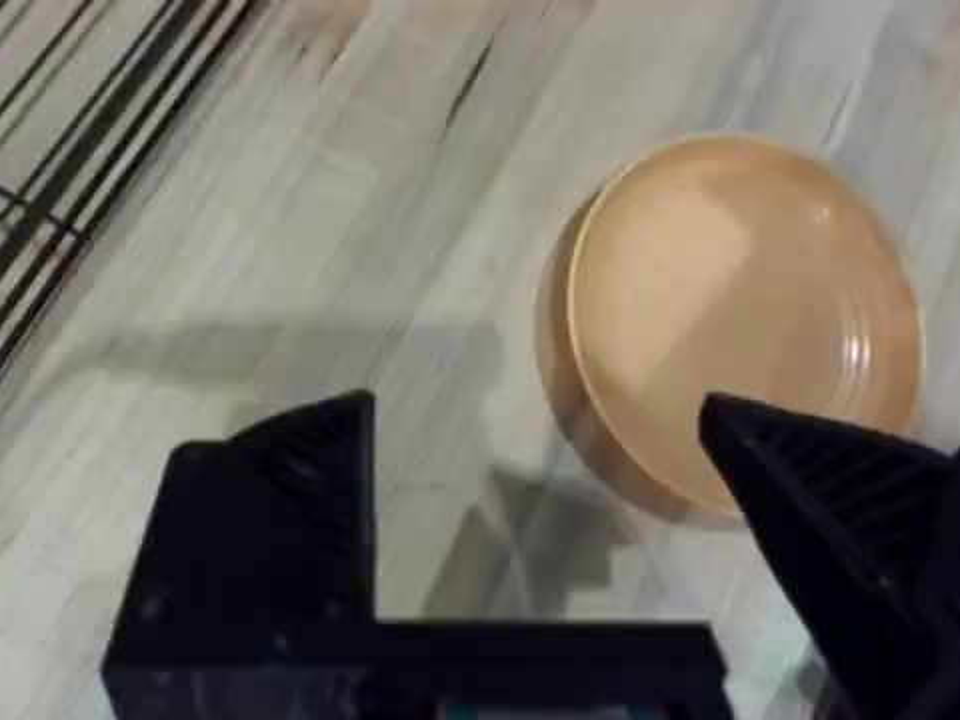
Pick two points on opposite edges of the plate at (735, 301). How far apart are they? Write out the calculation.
Actual size ≈ 18.7 cm
Edge pixels: (553, 413), (889, 232)
Size in the image = √((889 − 553)² + (413 − 232)²) = 382 px
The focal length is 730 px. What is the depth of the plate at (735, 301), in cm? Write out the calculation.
Depth = focal length × actual size ÷ size in the image = 730 × 18.7 ÷ 382 = 35.7 cm
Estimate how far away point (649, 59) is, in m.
0.371
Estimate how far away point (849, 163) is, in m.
0.378
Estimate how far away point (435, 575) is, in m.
0.305
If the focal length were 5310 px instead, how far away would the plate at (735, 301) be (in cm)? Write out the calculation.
Depth = focal length × actual size ÷ size in the image = 5310 × 18.7 ÷ 382 = 259.9 cm
